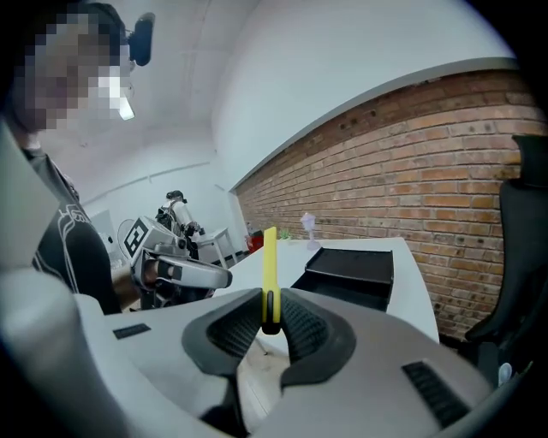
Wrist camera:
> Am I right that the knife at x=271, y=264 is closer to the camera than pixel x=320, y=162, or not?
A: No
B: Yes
B
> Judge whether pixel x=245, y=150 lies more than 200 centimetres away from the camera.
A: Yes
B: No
B
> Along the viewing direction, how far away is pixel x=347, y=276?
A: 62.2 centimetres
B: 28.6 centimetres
B
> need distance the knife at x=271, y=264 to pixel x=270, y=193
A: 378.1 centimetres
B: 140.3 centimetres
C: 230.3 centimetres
B
